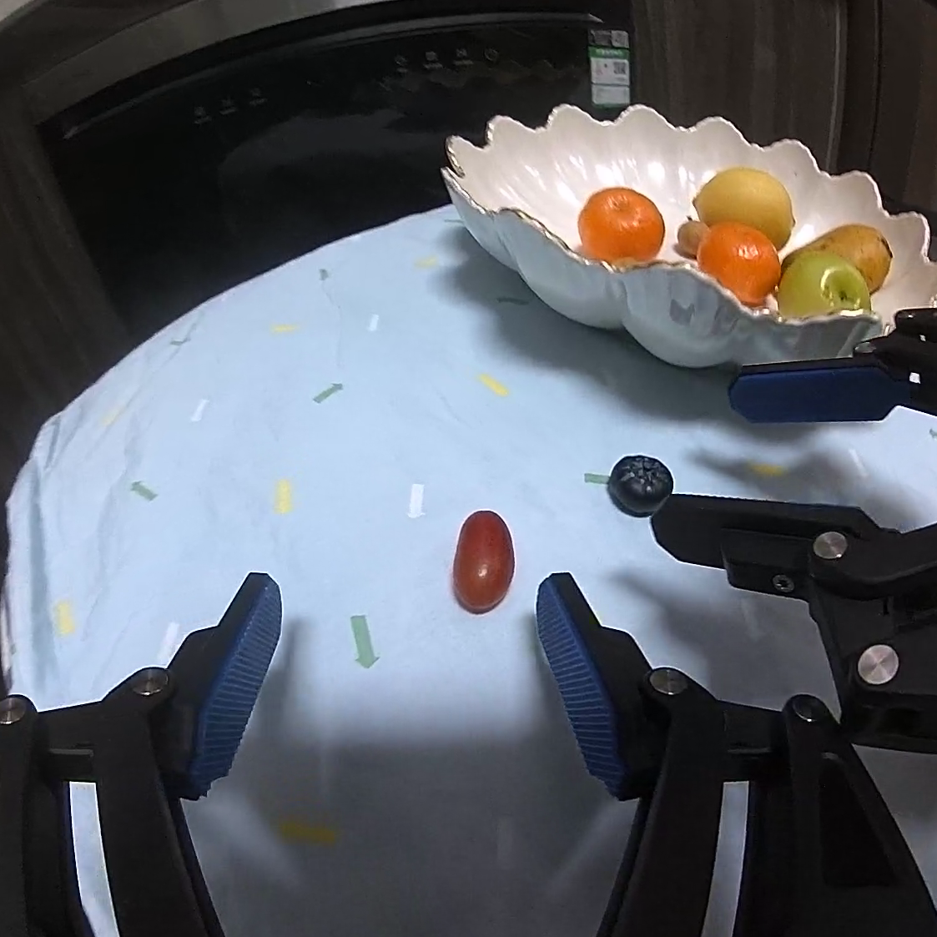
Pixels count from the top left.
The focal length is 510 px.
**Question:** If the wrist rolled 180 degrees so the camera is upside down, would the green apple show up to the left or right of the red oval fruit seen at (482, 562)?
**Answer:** left

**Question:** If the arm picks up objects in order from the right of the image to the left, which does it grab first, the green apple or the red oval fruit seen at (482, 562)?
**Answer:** the green apple

